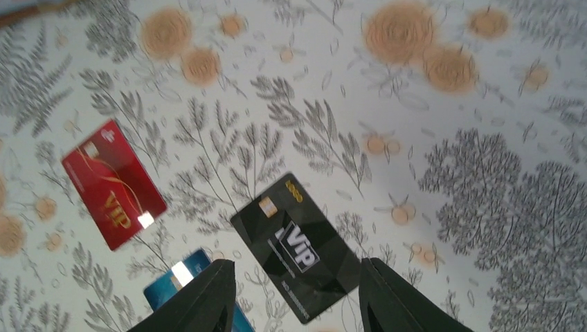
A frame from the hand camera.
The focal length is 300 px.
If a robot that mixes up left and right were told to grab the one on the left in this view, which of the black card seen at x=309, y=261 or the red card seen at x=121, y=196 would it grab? the black card
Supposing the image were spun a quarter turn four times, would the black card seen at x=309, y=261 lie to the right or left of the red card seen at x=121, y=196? right
